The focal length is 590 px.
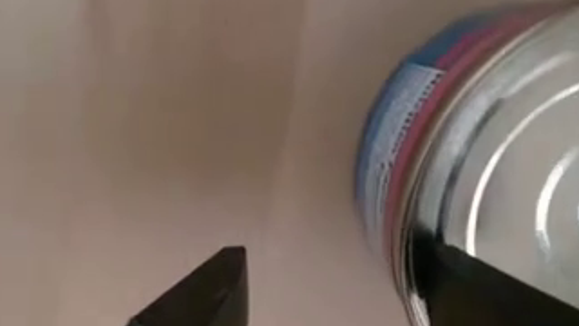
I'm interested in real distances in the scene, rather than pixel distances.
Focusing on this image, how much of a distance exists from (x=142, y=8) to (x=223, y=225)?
53 millimetres

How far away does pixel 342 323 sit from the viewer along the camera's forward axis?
6.01 inches

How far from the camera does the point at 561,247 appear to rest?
11.0 cm

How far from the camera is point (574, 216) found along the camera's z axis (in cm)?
10.9

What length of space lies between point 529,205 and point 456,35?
3.9 cm

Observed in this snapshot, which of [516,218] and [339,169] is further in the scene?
[339,169]

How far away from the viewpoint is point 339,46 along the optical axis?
13.4cm

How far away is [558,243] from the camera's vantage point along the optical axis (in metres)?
0.11

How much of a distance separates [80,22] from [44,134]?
0.03m

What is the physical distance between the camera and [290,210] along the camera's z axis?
142 mm

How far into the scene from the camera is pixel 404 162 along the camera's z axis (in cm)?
10.6

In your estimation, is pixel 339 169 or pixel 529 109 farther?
pixel 339 169

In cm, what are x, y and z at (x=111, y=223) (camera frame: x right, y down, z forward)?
(-4.1, 1.4, 13.5)

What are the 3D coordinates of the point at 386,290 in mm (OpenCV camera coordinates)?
(25, 33, 153)

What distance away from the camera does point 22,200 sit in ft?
0.43

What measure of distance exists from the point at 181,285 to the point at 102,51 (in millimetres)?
62

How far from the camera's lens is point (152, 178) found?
5.30 inches

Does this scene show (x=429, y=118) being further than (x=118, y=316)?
No

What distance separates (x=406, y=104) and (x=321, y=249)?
0.05m

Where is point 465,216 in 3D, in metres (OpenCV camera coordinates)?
(0.031, 0.009, 0.105)

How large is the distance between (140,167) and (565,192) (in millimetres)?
88
